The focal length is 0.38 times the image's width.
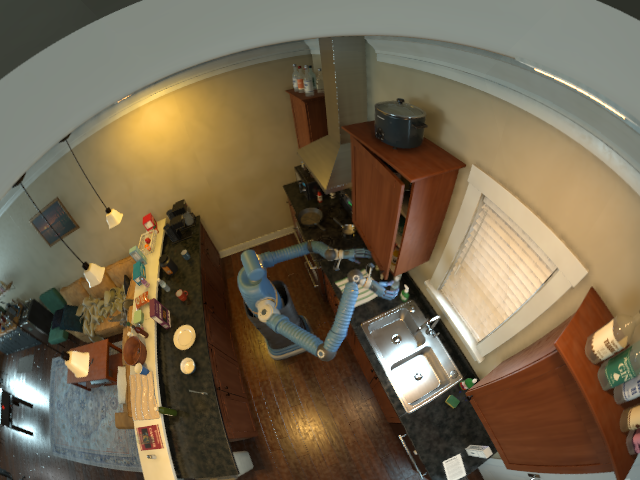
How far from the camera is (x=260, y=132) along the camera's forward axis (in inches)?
102.32

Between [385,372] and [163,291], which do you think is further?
[163,291]

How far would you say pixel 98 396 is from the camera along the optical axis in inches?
78.49

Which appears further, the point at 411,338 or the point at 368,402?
the point at 368,402

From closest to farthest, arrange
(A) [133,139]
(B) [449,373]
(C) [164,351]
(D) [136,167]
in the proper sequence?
(B) [449,373], (C) [164,351], (A) [133,139], (D) [136,167]

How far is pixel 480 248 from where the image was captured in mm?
1114

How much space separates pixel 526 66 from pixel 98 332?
483.7 cm

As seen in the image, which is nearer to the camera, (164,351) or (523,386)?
(523,386)

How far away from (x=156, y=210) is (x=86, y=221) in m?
1.173

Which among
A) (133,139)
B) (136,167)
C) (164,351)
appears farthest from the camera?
(136,167)

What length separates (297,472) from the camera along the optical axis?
162.1 centimetres

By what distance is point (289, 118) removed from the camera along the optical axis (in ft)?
8.552

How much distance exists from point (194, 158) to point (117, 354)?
10.160 ft

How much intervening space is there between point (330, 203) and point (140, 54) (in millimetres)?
2857

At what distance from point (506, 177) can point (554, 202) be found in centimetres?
25.0

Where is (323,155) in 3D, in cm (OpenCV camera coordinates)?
(2.9, -69.7, 191.2)

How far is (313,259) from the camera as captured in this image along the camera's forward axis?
2.466 metres

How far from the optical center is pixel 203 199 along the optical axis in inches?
113.93

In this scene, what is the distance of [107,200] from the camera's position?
7.372ft

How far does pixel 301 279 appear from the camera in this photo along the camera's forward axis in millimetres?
3259

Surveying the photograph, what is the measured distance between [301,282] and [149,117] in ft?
9.186

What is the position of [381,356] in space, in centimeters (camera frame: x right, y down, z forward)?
(45.9, 86.9, 162.1)

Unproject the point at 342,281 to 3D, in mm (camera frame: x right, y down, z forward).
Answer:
(199, 368, 2115)
